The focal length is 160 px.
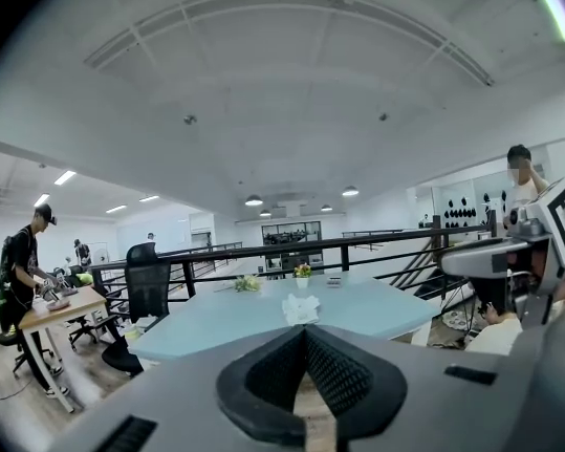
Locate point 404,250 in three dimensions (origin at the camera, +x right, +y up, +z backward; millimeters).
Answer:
(2665, -481, -2857)

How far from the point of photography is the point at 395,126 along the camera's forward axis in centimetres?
278.2

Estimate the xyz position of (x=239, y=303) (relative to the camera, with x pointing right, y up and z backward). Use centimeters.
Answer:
(-23.0, -39.5, -75.2)

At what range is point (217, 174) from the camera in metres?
4.537

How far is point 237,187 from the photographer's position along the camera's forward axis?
5.621 metres

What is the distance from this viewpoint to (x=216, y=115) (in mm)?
2692

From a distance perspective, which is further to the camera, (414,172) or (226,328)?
(414,172)

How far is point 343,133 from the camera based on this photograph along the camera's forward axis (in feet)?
11.010

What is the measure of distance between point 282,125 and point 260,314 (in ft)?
11.816

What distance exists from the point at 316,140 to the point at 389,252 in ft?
10.299

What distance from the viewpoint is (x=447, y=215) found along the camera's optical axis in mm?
3426

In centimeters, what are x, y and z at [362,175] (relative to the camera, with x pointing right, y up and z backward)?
(267.5, 178.5, -493.7)

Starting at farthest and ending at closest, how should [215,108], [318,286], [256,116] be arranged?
1. [256,116]
2. [215,108]
3. [318,286]

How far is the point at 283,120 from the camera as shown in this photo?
3027 mm

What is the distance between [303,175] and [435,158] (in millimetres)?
3890

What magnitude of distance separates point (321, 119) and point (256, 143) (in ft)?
5.226

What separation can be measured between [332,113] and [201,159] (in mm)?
3155

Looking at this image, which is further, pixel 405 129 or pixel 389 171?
pixel 389 171

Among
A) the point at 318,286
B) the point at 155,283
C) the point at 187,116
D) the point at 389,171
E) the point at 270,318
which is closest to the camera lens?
the point at 270,318

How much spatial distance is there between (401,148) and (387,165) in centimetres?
76.1

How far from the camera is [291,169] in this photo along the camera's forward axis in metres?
4.953

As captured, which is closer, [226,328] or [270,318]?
[226,328]

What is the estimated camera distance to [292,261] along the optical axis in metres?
7.956
